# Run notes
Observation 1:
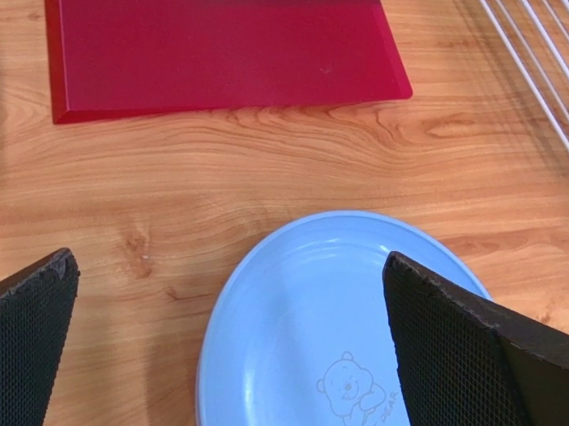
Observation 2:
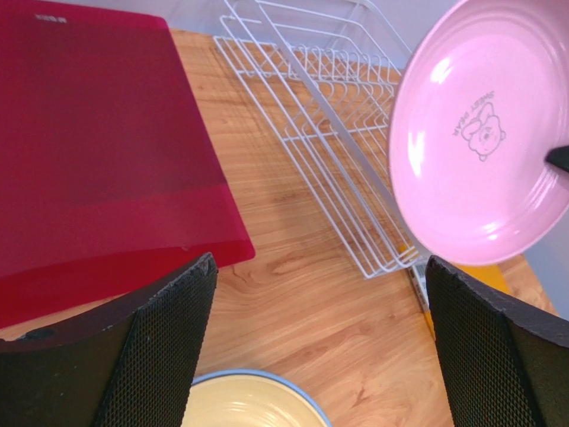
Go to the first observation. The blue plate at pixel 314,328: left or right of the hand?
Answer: Right
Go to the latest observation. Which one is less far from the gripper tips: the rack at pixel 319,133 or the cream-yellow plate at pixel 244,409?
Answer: The cream-yellow plate
